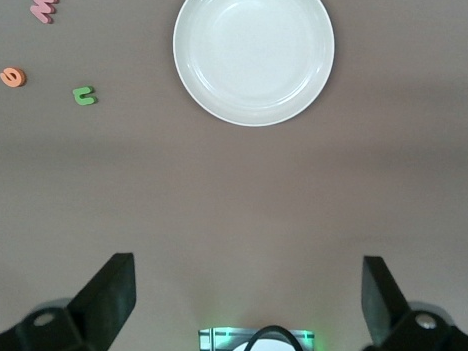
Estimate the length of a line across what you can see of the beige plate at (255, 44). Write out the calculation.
True span ≈ 20.0 cm
Opposite edges: (172, 45), (334, 45)
Apparent span = 334 - 172 = 162 px
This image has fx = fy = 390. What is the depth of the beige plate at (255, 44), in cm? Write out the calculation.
Depth = focal length · true span / apparent span = 390 · 20.0 / 162 = 48.1 cm
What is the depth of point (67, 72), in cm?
51.0
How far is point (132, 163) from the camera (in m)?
0.555
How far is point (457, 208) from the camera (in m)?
0.579
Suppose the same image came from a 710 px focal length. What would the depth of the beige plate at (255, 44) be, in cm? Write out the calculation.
Depth = focal length · true span / apparent span = 710 · 20.0 / 162 = 87.7 cm
